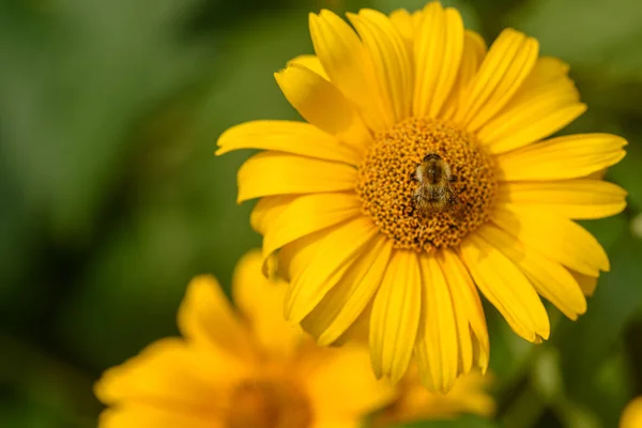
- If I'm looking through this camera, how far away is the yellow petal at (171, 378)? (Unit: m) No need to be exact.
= 0.25
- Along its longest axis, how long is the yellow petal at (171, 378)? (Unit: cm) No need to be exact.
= 3
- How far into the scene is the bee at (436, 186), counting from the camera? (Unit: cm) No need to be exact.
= 19
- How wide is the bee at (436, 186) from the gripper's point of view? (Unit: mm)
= 7
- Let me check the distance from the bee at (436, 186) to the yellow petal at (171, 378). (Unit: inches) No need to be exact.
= 3
